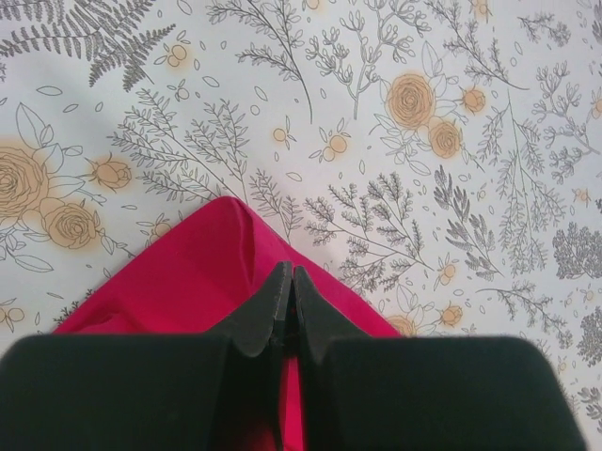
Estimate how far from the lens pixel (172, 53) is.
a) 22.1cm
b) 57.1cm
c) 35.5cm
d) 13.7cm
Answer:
a
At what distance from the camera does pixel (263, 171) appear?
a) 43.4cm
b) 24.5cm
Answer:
b
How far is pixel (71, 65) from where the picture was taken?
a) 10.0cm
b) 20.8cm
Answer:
b
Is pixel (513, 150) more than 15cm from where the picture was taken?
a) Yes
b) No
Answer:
a
